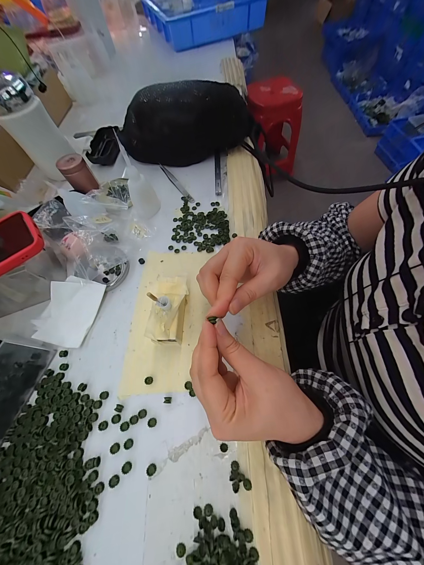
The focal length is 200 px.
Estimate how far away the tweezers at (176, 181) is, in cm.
38.1
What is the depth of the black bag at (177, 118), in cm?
38.0
